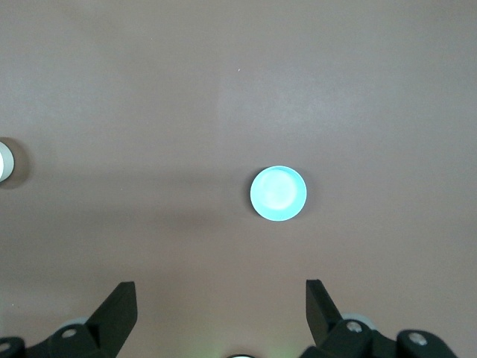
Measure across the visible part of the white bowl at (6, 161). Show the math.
Physical span ~ 7.2 cm
Edge pixels: (7, 146), (7, 178)
Span in the image = 178 - 146 = 32 px
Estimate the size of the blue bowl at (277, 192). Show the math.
Physical span ~ 12.6 cm
Edge pixels: (250, 193), (307, 193)
Span in the image = 307 - 250 = 57 px
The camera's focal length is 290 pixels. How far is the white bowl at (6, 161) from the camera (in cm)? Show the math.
Distance = focal length * physical span / span in the image = 290 * 7.2 / 32 = 65.2 cm
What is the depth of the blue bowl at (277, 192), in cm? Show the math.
Distance = focal length * physical span / span in the image = 290 * 12.6 / 57 = 64.1 cm
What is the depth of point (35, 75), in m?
0.633
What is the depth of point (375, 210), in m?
0.661
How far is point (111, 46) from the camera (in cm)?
62.0
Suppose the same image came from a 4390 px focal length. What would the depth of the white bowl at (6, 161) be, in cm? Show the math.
Distance = focal length * physical span / span in the image = 4390 * 7.2 / 32 = 987.8 cm
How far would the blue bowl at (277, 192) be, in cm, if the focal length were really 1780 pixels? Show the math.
Distance = focal length * physical span / span in the image = 1780 * 12.6 / 57 = 393.5 cm
